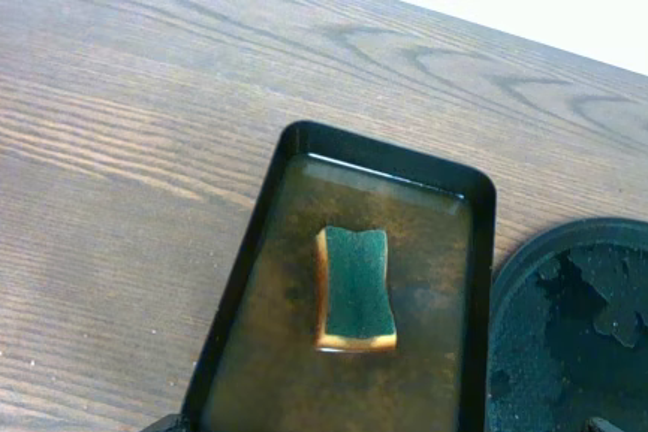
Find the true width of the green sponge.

Approx. 4.7 cm.

